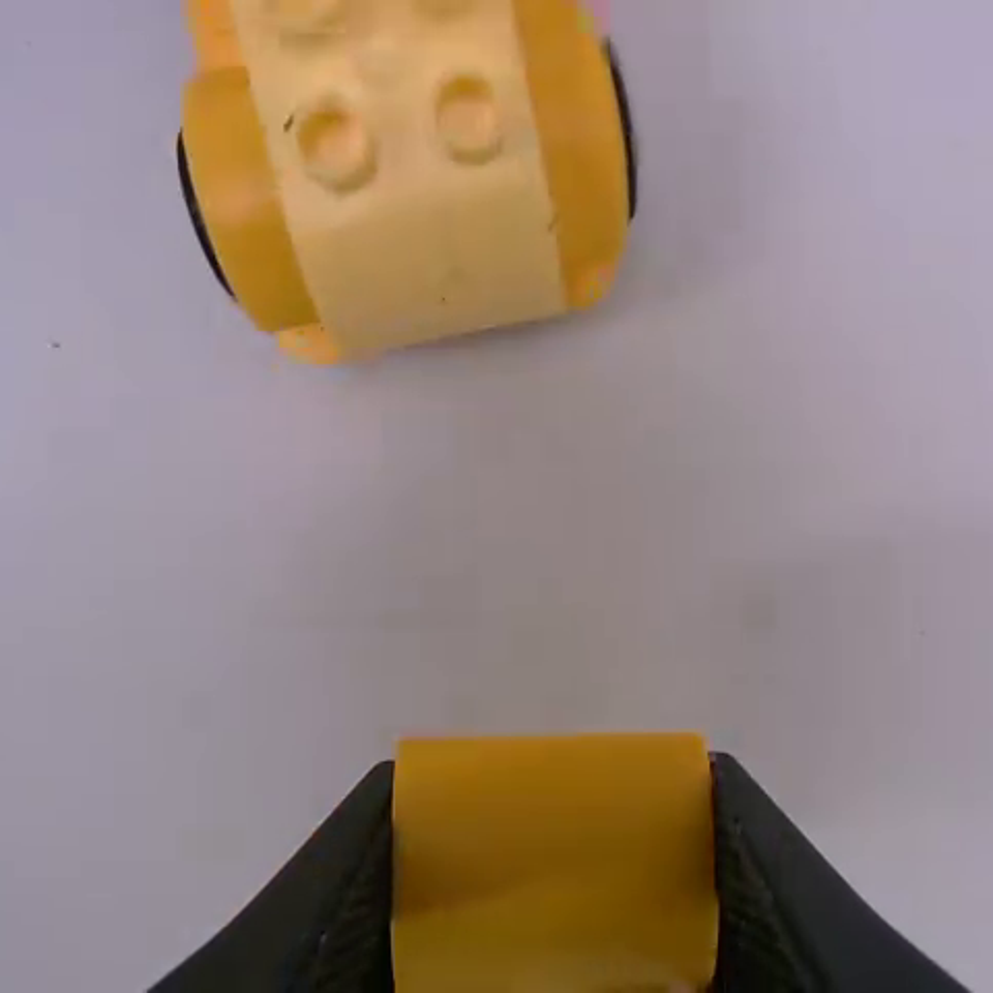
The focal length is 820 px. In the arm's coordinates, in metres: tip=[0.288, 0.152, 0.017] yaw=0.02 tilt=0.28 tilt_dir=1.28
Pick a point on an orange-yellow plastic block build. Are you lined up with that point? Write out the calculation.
Orange-yellow plastic block build: pixel (435, 149)
Where the gripper would land: (552, 803)
Gap right in the picture ~ -0.011 m
Gap up in the picture ~ 0.075 m
Picture right, in the arm's axes = (cos(yaw), sin(yaw)) = (cos(0.02), sin(0.02)) = (1.000, 0.020)
Picture up, in the arm's axes = (-sin(yaw), cos(yaw)) = (-0.020, 1.000)
Move = gap right * picture right + gap up * picture up = -0.011 * (1.000, 0.020) + 0.075 * (-0.020, 1.000) = (-0.012, 0.075) m
Target = tip + move = (0.288, 0.152) + (-0.012, 0.075) = (0.276, 0.227) m
Length of the move = sqrt((-0.012)**2 + 0.075**2) = 0.076 m
Lined up (within 0.02 m)? 0.076 >= 0.02, so no
